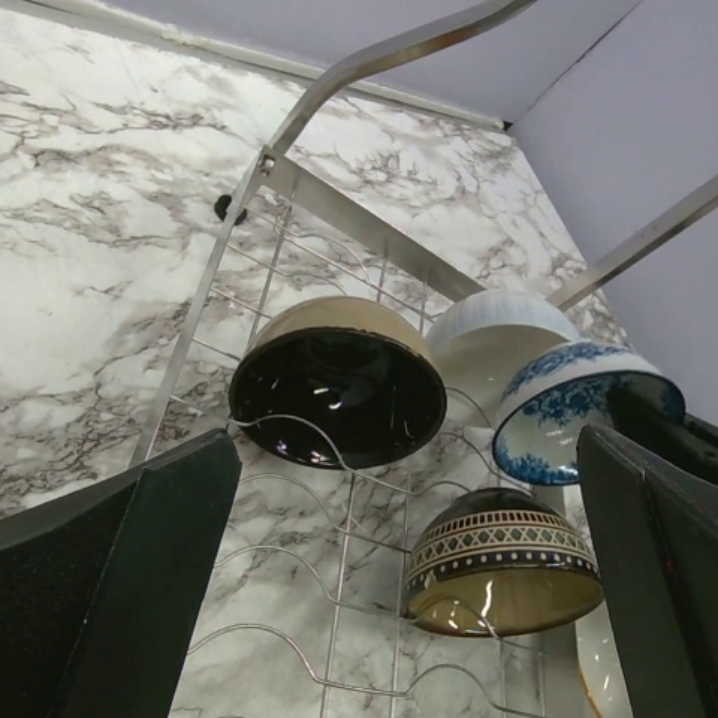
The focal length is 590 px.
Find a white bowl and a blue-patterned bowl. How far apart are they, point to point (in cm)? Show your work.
White bowl: pixel (497, 329), depth ≈ 36.8 cm
Blue-patterned bowl: pixel (573, 377), depth ≈ 33.0 cm
Gap across the image ≈ 4.9 cm
Depth gap = 36.8 - 33.0 = 3.8 cm
Straight-line distance = √(gap across the image² + depth gap²) = √(4.9² + 3.8²) = 6.2 cm
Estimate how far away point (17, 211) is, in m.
0.329
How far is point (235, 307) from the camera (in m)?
0.401
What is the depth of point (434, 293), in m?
0.561
